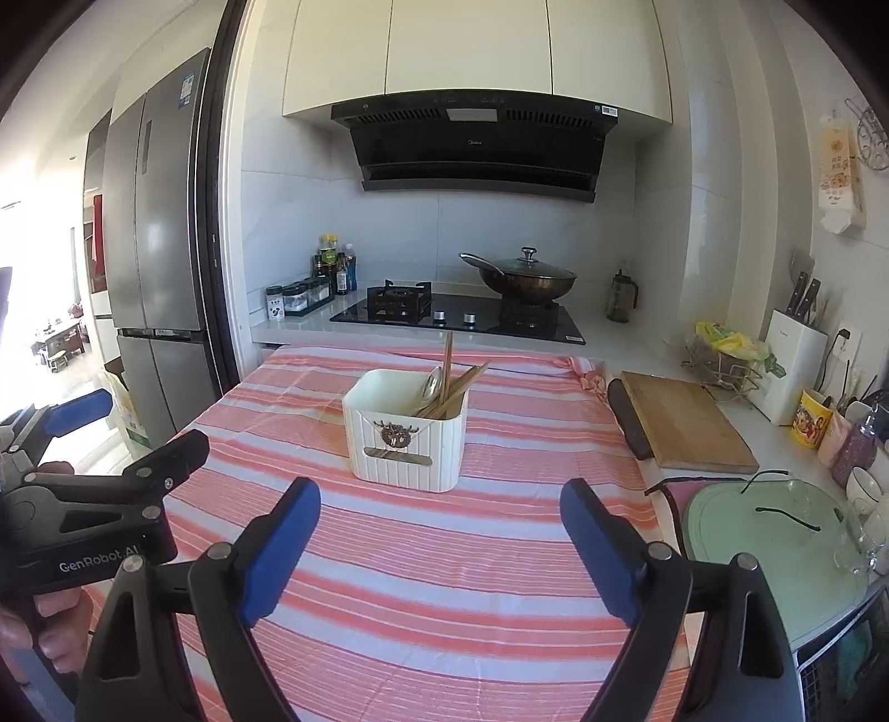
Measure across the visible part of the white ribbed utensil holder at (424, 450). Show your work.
Real span ≈ 16.0 cm
Opposite edges: (345, 425), (464, 434)
Span in the image = √((464 - 345)² + (434 - 425)²) = 119 px
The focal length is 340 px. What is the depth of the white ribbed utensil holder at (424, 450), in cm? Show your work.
Depth = focal length · real span / span in the image = 340 · 16.0 / 119 = 45.7 cm
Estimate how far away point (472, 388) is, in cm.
74.0
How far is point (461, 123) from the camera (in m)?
0.89
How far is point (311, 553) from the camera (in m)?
0.36
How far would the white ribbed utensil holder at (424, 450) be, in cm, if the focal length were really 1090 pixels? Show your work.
Depth = focal length · real span / span in the image = 1090 · 16.0 / 119 = 146.6 cm
